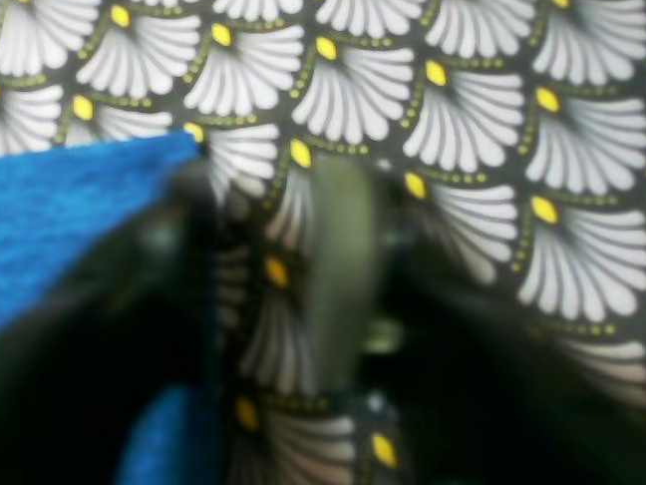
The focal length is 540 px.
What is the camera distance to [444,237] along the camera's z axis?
12.4cm

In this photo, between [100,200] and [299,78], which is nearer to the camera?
[100,200]

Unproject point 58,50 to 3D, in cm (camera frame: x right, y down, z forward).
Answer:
(-6.9, -5.0, 13.4)

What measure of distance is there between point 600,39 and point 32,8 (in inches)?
5.77

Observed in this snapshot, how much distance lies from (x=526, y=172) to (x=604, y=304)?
33 millimetres

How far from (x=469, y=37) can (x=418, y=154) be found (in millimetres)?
35

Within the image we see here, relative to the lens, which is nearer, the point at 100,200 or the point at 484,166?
the point at 100,200

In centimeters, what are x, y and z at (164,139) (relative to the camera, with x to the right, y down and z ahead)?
(-3.8, -2.5, 12.7)

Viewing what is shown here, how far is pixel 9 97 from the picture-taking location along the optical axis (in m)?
0.13

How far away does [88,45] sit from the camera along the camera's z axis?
13.4 cm

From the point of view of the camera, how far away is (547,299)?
0.397ft

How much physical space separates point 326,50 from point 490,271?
2.63 inches

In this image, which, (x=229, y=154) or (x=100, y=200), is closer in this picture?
(x=100, y=200)

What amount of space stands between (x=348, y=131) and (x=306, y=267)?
1.38 inches

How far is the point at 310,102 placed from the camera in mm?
132

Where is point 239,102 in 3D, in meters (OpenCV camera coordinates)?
(-0.021, -0.035, 0.132)

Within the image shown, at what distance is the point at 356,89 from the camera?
0.13 meters

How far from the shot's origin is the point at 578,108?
0.13 m

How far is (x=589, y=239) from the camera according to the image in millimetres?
125

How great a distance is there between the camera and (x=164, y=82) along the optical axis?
0.13 meters
